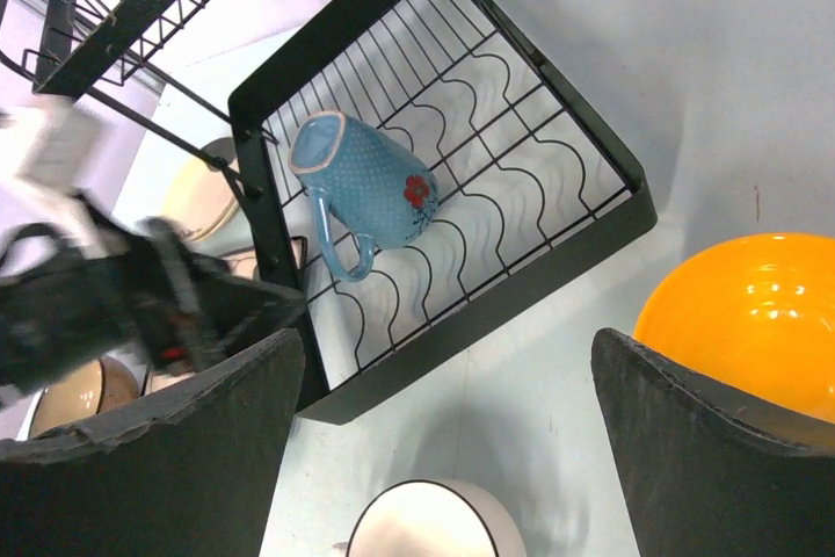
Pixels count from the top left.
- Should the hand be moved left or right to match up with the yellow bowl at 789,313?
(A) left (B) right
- B
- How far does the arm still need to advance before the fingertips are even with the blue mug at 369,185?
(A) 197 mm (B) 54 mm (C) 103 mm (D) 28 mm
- A
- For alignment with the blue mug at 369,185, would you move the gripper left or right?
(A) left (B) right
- A
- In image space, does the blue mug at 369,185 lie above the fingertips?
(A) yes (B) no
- A
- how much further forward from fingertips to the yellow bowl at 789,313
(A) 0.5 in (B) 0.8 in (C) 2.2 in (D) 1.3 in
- C
